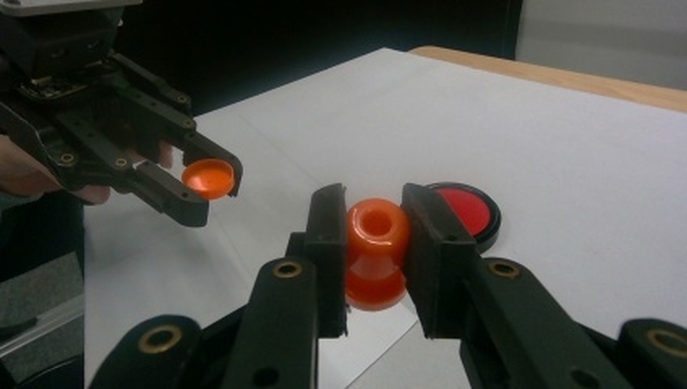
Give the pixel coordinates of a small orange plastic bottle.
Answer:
[376, 250]

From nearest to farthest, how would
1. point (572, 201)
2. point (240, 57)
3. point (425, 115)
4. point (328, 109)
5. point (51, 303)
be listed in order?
point (572, 201)
point (425, 115)
point (328, 109)
point (240, 57)
point (51, 303)

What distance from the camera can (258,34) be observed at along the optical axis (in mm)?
593

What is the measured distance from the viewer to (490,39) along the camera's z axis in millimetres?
1214

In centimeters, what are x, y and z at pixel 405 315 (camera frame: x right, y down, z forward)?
(3.6, 7.0, 20.2)

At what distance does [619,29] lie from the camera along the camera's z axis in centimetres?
130.7

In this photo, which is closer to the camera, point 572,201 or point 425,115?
point 572,201

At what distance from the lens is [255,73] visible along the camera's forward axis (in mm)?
605

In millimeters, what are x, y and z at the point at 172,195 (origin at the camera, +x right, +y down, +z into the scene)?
(-84, 1, 173)

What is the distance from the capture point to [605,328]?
178mm

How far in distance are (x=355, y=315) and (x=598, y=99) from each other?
0.349 m

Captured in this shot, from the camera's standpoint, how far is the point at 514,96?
0.399m

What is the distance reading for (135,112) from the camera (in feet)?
0.692

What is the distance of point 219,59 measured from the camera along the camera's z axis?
555 mm

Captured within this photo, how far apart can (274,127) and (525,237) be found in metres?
0.308

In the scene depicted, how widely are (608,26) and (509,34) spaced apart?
13.40 inches

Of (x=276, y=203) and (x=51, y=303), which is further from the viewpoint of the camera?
(x=51, y=303)

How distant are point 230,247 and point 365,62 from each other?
0.408m
